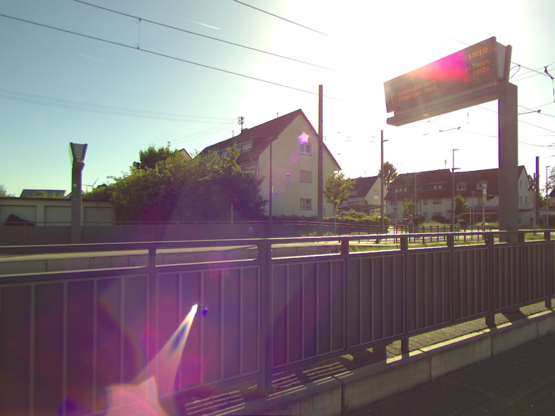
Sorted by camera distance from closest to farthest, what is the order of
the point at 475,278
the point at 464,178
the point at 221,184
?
the point at 475,278, the point at 221,184, the point at 464,178

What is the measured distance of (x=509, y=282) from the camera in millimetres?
4089

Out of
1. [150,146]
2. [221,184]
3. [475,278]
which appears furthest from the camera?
[150,146]

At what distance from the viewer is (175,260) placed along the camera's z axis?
34.2 feet

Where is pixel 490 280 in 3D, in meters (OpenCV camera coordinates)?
(2.31, 0.76, 3.82)

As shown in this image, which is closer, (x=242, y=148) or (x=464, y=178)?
(x=242, y=148)

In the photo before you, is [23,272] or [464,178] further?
[464,178]

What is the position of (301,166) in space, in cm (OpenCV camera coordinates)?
(241, -414, 3539)

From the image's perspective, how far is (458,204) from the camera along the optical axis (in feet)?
195

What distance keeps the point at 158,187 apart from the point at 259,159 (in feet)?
40.9

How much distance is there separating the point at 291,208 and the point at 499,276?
80.5ft

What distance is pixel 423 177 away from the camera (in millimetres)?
78402

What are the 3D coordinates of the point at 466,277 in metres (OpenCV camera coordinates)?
(1.87, 0.66, 3.48)

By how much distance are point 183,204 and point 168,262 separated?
13470 millimetres

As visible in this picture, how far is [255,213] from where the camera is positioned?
2616cm

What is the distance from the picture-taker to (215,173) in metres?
20.7

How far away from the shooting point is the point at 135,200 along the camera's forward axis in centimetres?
2249

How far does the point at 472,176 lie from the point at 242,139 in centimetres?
5424

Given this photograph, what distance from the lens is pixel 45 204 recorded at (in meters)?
26.0

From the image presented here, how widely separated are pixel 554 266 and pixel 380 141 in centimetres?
3085

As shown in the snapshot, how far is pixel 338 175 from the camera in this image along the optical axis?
2567 centimetres

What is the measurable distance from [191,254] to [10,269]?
466cm

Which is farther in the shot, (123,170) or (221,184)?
(123,170)
